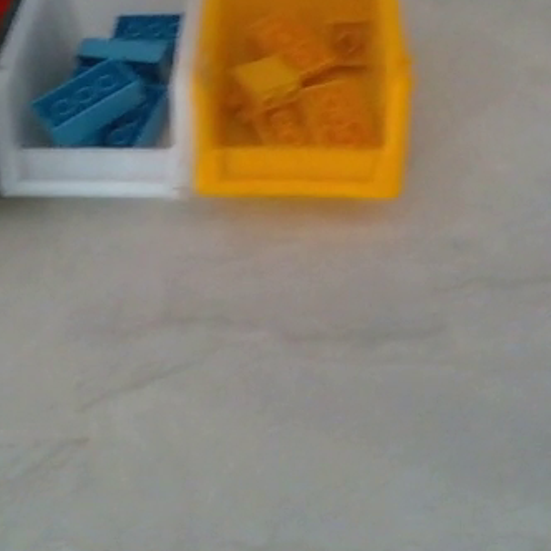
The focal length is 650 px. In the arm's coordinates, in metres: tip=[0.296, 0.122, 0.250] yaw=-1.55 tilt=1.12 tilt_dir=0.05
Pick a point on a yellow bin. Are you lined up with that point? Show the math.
Yellow bin: pixel (297, 173)
Spot straight below the gripper: below the image
Error right in the image ≈ 0.022 m
Error up in the image ≈ 0.216 m
Image right, in the arm's axes = (cos(yaw), sin(yaw)) = (cos(-1.55), sin(-1.55)) = (0.021, -1.000)
Image up, in the arm's axes = (-sin(yaw), cos(yaw)) = (1.000, 0.021)
Move = error right × image right + error up × image up = 0.022 × (0.021, -1.000) + 0.216 × (1.000, 0.021) = (0.216, -0.017) m
Goal = tip + move = (0.296, 0.122) + (0.216, -0.017) = (0.512, 0.105) m
Length of the move = √(0.216² + (-0.017)²) = 0.217 m
Lined up (within 0.02 m)? 0.217 ≥ 0.02, so no
